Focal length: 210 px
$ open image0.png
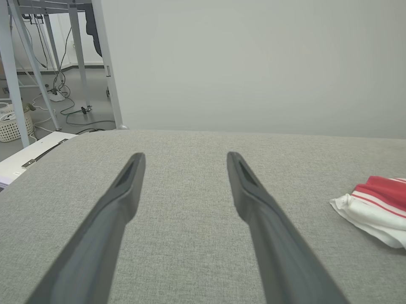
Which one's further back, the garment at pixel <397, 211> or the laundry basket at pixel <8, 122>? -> The laundry basket, it's more distant.
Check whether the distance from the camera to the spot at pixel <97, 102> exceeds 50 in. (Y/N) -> Y
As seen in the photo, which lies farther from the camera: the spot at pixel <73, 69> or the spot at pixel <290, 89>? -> The spot at pixel <73, 69>.
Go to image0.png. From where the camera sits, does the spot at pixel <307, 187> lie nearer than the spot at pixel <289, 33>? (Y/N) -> Y
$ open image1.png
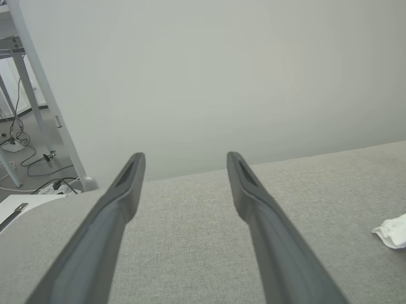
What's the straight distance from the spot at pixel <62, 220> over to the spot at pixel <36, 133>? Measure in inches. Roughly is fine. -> Best guess: 76 in.
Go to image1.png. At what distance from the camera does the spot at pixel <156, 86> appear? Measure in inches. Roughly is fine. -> The camera is 20 in from the spot at pixel <156, 86>.
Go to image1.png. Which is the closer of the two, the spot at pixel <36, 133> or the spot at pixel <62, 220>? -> The closer one is the spot at pixel <62, 220>.
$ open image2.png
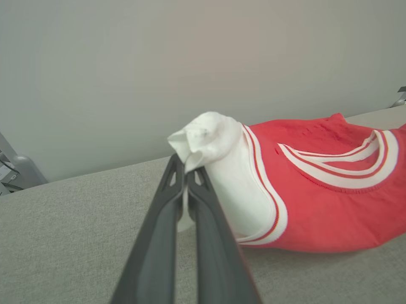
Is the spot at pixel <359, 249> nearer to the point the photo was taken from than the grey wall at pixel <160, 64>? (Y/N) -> Y
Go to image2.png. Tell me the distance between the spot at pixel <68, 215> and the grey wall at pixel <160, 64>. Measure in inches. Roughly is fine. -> About 13 in, straight-line.
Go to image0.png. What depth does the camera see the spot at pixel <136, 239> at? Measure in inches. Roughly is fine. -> It's roughly 9 in from the lens.
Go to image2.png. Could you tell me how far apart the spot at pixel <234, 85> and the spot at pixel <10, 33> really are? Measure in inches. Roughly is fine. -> Just about 18 in.
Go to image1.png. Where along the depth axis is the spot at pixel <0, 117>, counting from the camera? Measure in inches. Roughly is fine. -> The spot at pixel <0, 117> sits about 72 in away.
